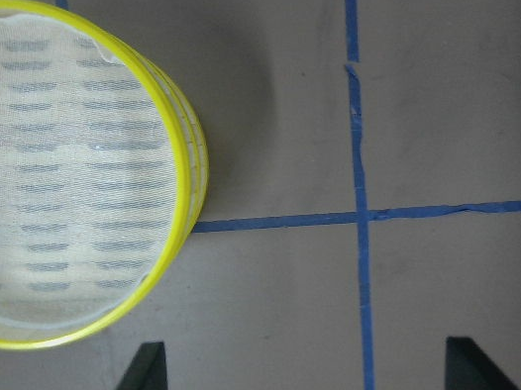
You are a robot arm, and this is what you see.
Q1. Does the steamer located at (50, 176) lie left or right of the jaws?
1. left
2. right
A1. 1.

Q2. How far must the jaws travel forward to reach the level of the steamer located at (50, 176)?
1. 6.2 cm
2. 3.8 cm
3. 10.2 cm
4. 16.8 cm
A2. 4.

